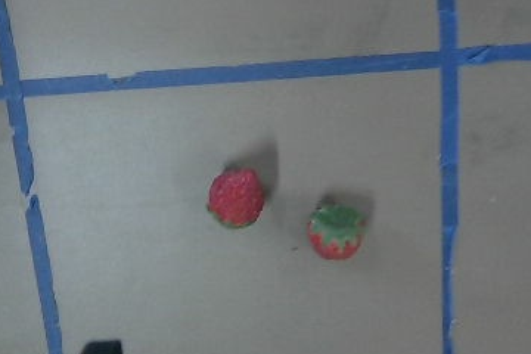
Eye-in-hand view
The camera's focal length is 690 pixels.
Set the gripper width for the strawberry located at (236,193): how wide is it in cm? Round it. approx. 3 centimetres
